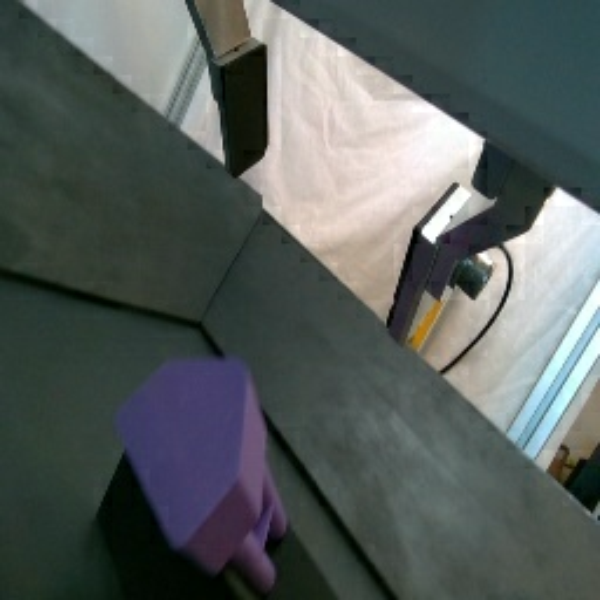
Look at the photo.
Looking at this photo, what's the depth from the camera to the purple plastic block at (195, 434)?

The purple plastic block at (195, 434) sits about 13.8 centimetres away.

